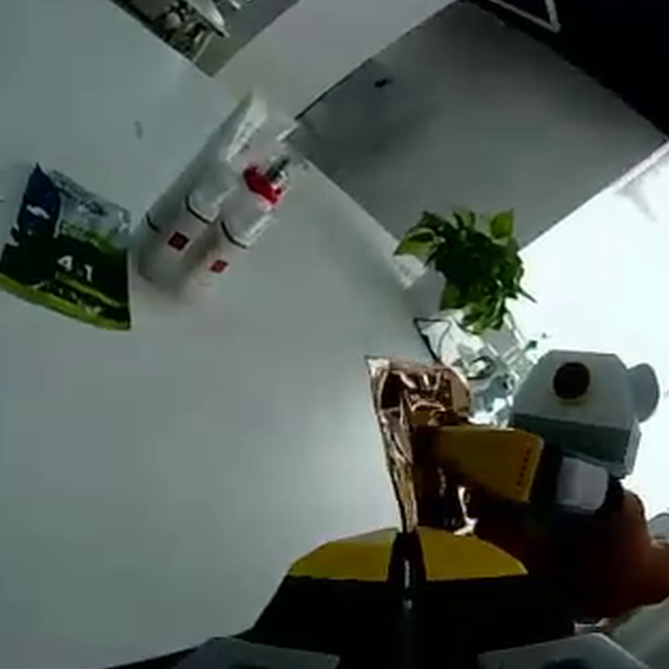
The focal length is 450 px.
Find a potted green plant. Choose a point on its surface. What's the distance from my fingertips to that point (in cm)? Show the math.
Where the fingertips would meet: at (391, 496), depth ≈ 12.4 cm
Potted green plant: at (476, 258), depth ≈ 116.0 cm
Forward = object depth − fingertip depth = 116.0 − 12.4 = 103.6 cm
Right of the fingertips ≈ 20.1 cm
Down from the fingertips ≈ -21.7 cm
Total distance = √(forward² + right² + down²) = √(103.6² + 20.1² + (-21.7)²) = 107.7 cm
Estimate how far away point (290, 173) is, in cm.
38.5
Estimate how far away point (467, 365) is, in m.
1.210
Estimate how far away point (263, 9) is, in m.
2.156
